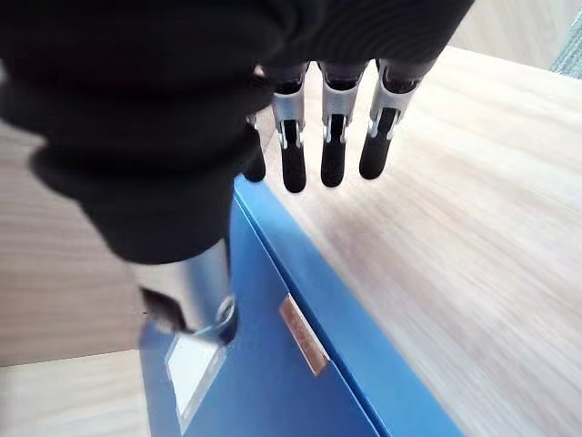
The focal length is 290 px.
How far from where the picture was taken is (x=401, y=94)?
0.375 feet

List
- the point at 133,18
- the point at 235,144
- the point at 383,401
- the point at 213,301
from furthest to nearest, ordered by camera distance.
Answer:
1. the point at 383,401
2. the point at 213,301
3. the point at 235,144
4. the point at 133,18

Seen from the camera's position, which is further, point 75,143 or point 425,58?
point 425,58

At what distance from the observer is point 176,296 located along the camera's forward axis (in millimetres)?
80

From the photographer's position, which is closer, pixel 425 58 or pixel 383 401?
pixel 425 58

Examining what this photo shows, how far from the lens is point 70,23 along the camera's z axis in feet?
0.126

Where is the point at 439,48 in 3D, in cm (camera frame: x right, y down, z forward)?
(4.4, -5.0, 7.8)

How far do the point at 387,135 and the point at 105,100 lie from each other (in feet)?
0.412

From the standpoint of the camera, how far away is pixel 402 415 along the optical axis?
113mm

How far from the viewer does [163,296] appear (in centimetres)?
8.0

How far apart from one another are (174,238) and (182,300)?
23mm

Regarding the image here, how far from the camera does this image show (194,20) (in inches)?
1.65

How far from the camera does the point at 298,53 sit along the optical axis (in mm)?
71

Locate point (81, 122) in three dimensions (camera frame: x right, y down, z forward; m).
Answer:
(-0.033, -0.018, 0.048)

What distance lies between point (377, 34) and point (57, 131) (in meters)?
0.070

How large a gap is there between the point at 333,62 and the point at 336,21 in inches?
0.52

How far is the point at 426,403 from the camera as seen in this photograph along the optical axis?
0.416 ft

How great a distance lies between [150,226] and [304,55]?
56 millimetres

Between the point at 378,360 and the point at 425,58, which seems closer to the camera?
the point at 425,58

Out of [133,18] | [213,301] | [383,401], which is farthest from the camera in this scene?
[383,401]

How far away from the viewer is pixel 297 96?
0.123 meters

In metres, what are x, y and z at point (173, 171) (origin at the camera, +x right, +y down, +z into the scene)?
(-0.020, -0.012, 0.056)
